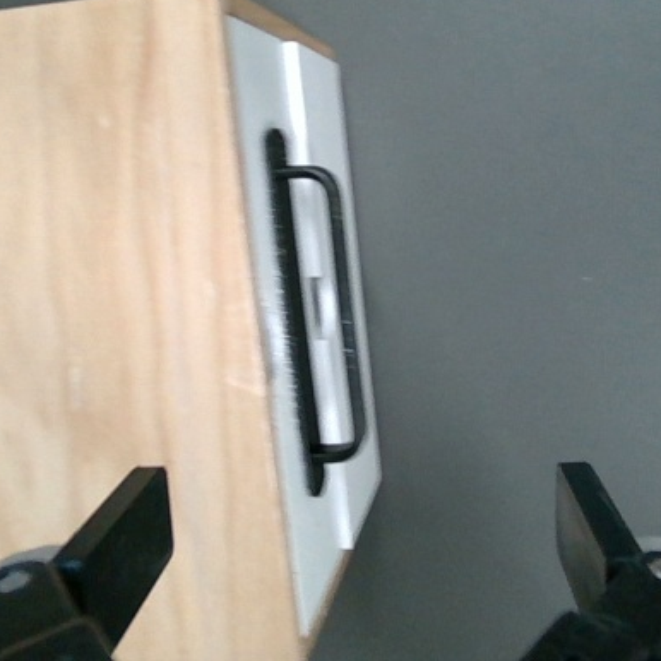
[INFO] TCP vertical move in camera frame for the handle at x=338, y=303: up
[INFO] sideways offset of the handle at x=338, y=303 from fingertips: left by 3.1 centimetres
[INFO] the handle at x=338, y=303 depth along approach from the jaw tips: 22.7 centimetres
